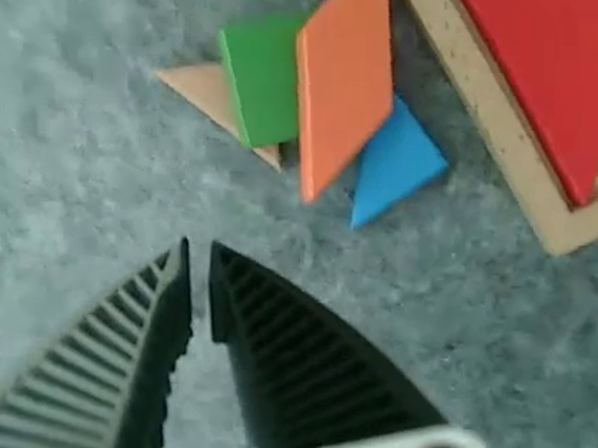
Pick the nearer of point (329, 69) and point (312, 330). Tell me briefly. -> Point (312, 330) is the nearer one.
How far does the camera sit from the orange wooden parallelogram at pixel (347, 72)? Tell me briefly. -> Estimated at 176mm.
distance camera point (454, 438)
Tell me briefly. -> Roughly 80mm.
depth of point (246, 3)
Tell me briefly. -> 183mm from the camera.
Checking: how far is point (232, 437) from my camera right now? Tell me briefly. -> The depth is 210mm.
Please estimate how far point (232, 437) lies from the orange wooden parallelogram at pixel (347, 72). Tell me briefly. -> Somewhere around 118mm.
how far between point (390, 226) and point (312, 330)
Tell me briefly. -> roughly 94mm
